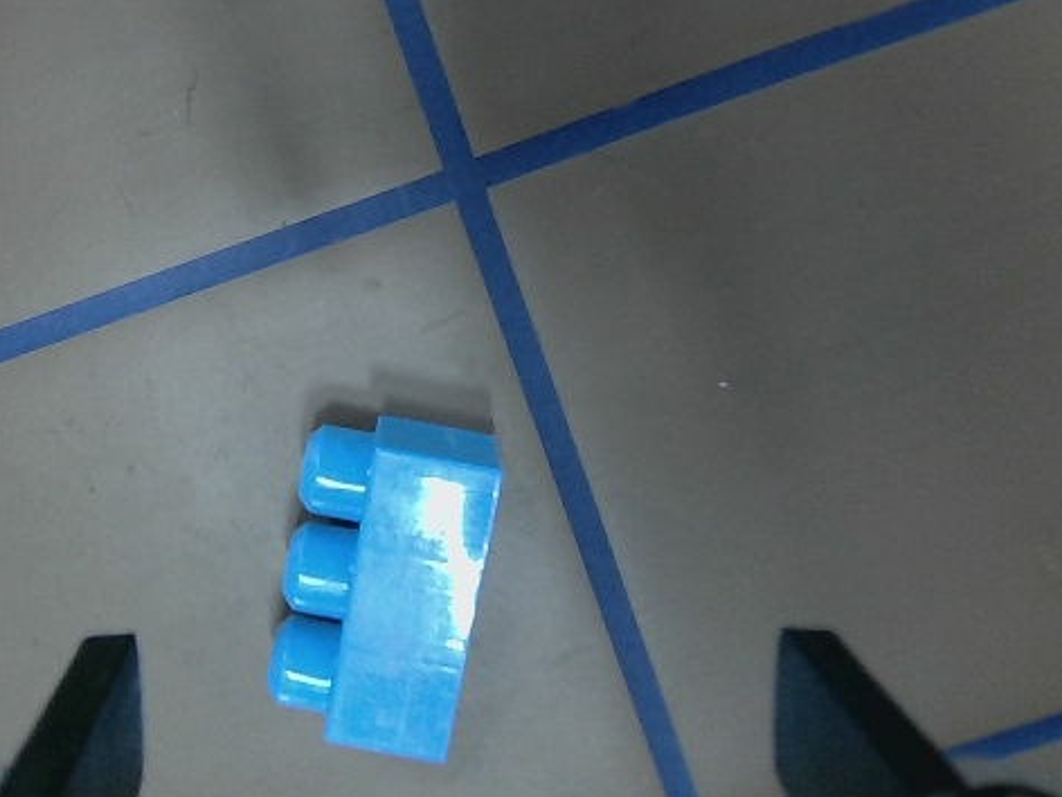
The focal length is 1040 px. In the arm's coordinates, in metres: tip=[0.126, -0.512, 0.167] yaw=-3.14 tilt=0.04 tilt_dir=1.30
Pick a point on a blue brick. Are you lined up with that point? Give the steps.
Blue brick: at (383, 588)
Going straight down, the gripper lands at: (430, 372)
Error right in the image ≈ -0.016 m
Error up in the image ≈ -0.058 m
Image right, in the arm's axes = (cos(yaw), sin(yaw)) = (cos(-3.14), sin(-3.14)) = (-1.000, -0.002)
Image up, in the arm's axes = (-sin(yaw), cos(yaw)) = (0.002, -1.000)
Move = error right × image right + error up × image up = -0.016 × (-1.000, -0.002) + (-0.058) × (0.002, -1.000) = (0.016, 0.058) m
New position = tip + move = (0.126, -0.512) + (0.016, 0.058) = (0.142, -0.454) m
Distance to move = √(0.016² + 0.058²) = 0.060 m
Lined up (within 0.02 m)? 0.060 ≥ 0.02, so no
